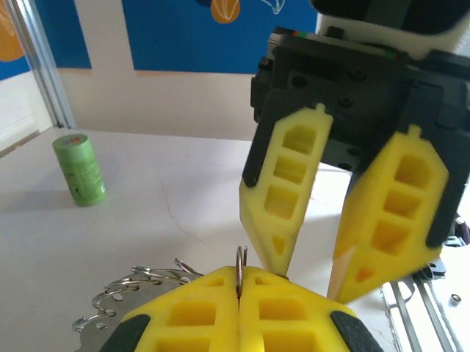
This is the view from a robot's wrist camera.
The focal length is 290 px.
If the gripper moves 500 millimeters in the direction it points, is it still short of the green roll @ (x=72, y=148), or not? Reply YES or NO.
NO
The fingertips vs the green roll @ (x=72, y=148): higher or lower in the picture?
In the picture, the fingertips appear lower than the green roll @ (x=72, y=148).
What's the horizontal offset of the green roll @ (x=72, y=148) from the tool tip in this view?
To line the gripper up with the green roll @ (x=72, y=148), it needs to move 23.4 centimeters to the left.
